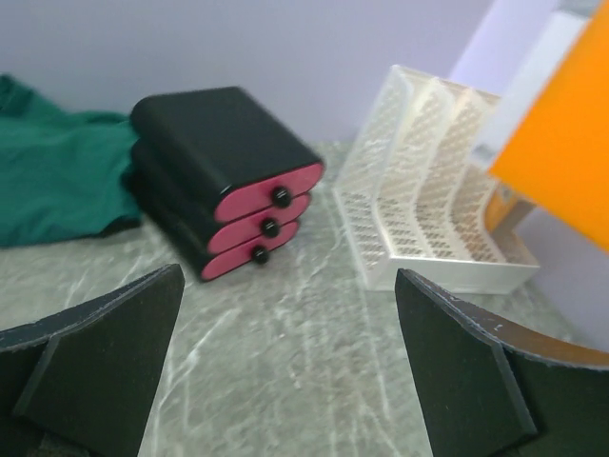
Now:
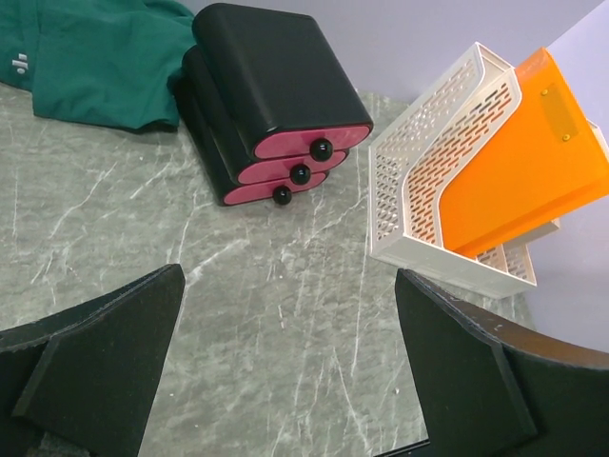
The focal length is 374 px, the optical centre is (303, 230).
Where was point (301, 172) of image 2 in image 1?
[270, 225]
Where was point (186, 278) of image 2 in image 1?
[184, 364]
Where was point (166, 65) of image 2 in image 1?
[117, 166]
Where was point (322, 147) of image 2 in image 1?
[281, 194]
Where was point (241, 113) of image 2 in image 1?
[193, 185]
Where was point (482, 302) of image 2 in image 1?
[494, 301]
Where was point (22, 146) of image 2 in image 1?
out of view
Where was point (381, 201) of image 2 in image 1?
[359, 234]
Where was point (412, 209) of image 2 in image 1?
[392, 232]
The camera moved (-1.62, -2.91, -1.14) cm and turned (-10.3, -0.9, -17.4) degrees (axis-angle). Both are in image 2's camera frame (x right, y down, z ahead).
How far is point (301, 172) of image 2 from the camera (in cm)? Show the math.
In image 1: (270, 225)
Lens distortion: small
With the camera's turn undone = (270, 225) rotated by (10.3, 0.9, 17.4) degrees = (289, 149)
Shift in y = 149 − 172 = -23 px
Pixels from centre = 149 − 230 = -81 px
Depth = (focal length × move down − pixels from centre × move ahead) / shift = (374 × (-2.91) − (-81) × (-1.14)) / (-23) = (-1088.34 − 92.34) / (-23) = -1180.68 / (-23) = 51.3 cm
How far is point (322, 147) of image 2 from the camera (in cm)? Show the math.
In image 1: (281, 194)
Lens distortion: small
With the camera's turn undone = (281, 194) rotated by (10.3, 0.9, 17.4) degrees = (309, 121)
Shift in y = 121 − 147 = -26 px
Pixels from centre = 121 − 230 = -109 px
Depth = (focal length × move down − pixels from centre × move ahead) / shift = (374 × (-2.91) − (-109) × (-1.14)) / (-26) = (-1088.34 − 124.26) / (-26) = -1212.6 / (-26) = 46.6 cm
